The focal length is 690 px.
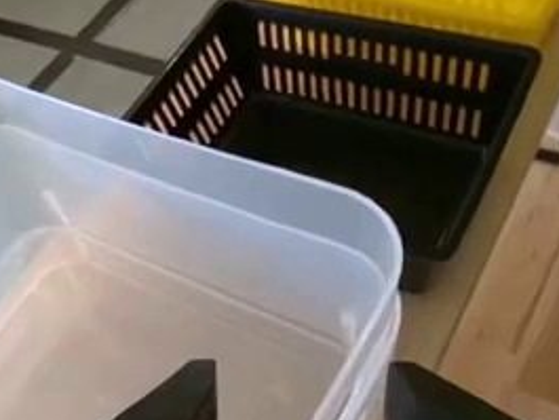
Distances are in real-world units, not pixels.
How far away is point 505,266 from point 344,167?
0.17 m

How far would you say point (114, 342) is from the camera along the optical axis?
29.3cm

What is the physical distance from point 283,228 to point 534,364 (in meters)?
0.27

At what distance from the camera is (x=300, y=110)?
370 millimetres

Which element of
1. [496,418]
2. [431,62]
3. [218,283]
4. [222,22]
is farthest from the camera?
[222,22]

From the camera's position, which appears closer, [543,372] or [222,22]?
[222,22]

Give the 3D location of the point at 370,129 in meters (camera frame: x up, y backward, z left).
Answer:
(0.040, -0.353, -0.045)

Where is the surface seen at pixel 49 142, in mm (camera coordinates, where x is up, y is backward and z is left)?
(26, -263, 89)

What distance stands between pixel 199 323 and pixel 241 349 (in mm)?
24

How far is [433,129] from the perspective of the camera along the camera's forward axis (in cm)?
33.9

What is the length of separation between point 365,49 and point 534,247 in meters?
0.21

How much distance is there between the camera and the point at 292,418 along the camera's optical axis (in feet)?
0.85

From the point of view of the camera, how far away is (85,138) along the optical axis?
0.25 meters

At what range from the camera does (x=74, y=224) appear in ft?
1.01

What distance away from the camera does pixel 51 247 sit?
0.31 metres

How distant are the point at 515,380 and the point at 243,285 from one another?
22.6 centimetres

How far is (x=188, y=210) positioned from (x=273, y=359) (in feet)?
0.24

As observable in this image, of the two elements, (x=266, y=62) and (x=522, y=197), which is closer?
(x=266, y=62)

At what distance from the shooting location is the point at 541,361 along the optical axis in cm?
41.5

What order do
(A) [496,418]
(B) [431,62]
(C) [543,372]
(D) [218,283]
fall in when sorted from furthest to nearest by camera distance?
1. (C) [543,372]
2. (B) [431,62]
3. (D) [218,283]
4. (A) [496,418]

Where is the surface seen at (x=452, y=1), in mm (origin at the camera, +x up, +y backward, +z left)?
(93, -318, -77)

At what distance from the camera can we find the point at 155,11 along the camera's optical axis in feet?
7.48

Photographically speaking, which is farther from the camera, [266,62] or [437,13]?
[266,62]
